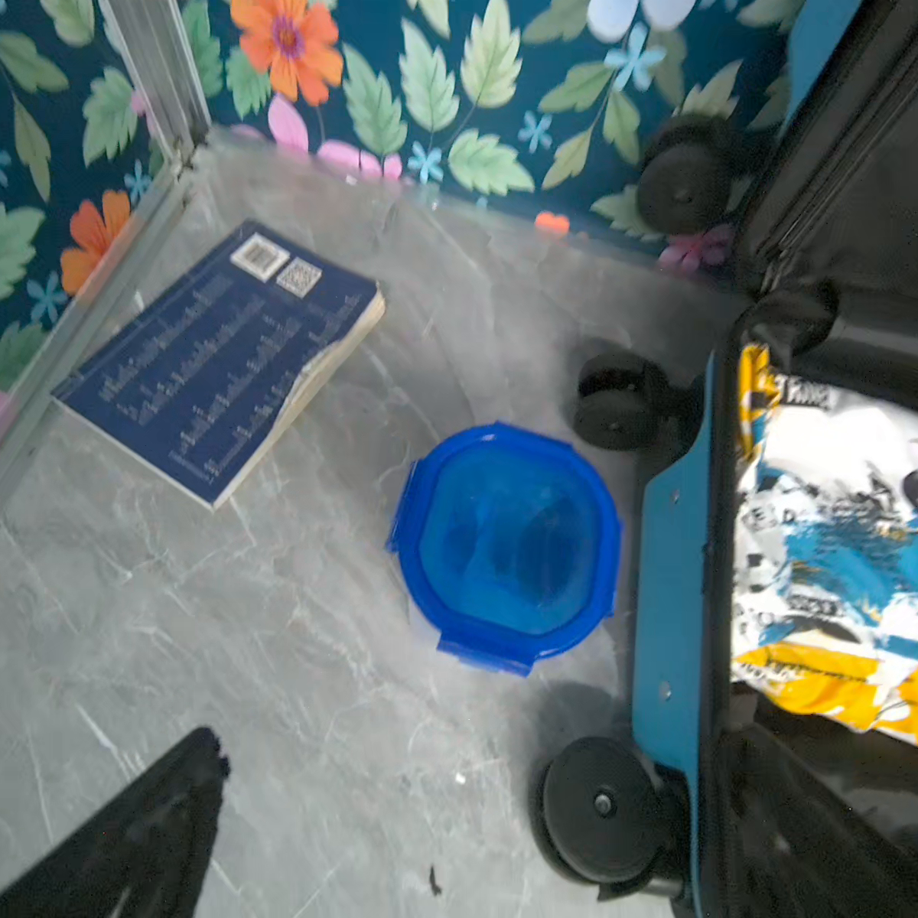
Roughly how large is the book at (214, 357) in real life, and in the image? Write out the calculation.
Real span ≈ 18.3 cm
Edge pixels: (132, 453), (307, 250)
Span in pixels = √((307 − 132)² + (453 − 250)²) = 268 px
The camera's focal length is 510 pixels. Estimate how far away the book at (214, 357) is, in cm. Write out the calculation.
Depth = focal length × real span ÷ span in pixels = 510 × 18.3 ÷ 268 = 34.8 cm
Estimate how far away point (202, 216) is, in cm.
40.9
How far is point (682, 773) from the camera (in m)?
0.252
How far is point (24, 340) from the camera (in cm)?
38.6
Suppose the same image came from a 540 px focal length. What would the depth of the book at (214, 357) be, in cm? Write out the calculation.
Depth = focal length × real span ÷ span in pixels = 540 × 18.3 ÷ 268 = 36.9 cm
